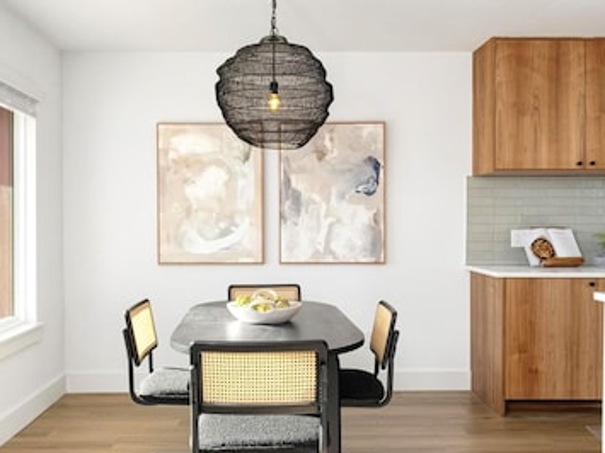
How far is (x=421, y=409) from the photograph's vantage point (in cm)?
431

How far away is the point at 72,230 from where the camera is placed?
184 inches

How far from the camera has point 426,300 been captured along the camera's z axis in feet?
15.8

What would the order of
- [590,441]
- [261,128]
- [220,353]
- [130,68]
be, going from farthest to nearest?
[130,68] > [590,441] > [261,128] > [220,353]

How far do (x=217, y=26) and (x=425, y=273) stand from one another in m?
2.22

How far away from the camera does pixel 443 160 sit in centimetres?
484

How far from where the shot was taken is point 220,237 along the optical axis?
4.70 metres

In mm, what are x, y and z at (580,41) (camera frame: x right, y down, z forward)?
(1810, -1205, 4500)

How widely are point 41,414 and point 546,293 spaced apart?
326cm

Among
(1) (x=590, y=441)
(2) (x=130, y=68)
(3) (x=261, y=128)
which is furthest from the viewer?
(2) (x=130, y=68)

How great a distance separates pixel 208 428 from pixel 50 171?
2706mm

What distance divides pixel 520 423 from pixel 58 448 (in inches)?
106

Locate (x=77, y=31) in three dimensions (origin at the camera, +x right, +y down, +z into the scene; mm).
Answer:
(-1428, -1234, 4186)

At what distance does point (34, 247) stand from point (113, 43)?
4.83 ft

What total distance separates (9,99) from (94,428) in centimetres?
196

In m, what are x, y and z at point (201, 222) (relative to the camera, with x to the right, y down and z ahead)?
(-0.72, -0.03, 4.69)

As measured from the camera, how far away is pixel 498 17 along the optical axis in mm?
4063

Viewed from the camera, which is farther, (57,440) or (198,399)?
(57,440)

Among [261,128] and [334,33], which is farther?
[334,33]

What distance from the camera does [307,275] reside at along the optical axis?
15.6ft

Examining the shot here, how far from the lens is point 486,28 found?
4270 mm

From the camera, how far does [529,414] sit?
4.26 m

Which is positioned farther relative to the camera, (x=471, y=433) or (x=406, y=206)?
(x=406, y=206)
